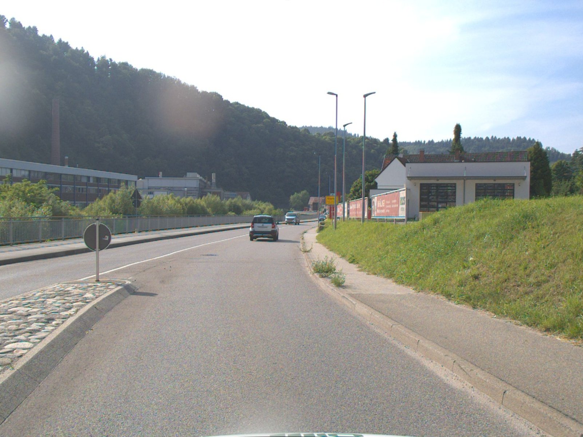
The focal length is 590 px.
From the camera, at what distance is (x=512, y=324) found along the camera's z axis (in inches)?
304

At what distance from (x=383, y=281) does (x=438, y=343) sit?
21.6 ft

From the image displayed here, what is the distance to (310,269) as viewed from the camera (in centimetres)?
1799

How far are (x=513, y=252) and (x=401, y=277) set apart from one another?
3083 mm

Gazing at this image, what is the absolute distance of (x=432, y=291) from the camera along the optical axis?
1092 centimetres

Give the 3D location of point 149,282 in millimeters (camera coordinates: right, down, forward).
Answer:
(-3557, 1517, 14707)

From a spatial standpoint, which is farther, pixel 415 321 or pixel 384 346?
pixel 415 321

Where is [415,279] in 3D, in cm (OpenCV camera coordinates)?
(256, 121, 1219)

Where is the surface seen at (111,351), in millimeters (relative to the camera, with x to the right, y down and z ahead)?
(-2115, 1490, 6892)

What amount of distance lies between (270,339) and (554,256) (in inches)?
187

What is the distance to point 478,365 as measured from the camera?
18.3ft

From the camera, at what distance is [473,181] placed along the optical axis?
64564mm

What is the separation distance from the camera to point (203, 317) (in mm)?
9352

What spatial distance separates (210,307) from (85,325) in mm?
2671

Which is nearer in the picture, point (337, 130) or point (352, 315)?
point (352, 315)

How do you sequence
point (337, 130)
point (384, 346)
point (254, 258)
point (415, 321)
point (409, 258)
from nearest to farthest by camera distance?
point (384, 346), point (415, 321), point (409, 258), point (254, 258), point (337, 130)

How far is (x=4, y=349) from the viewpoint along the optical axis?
6.23 m

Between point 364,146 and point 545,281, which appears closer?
point 545,281

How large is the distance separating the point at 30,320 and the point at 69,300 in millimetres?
2020

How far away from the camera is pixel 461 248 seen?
12.4m

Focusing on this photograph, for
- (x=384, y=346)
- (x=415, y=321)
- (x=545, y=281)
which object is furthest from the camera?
(x=545, y=281)

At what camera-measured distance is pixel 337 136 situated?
3530cm

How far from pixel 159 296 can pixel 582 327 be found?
8.01 meters
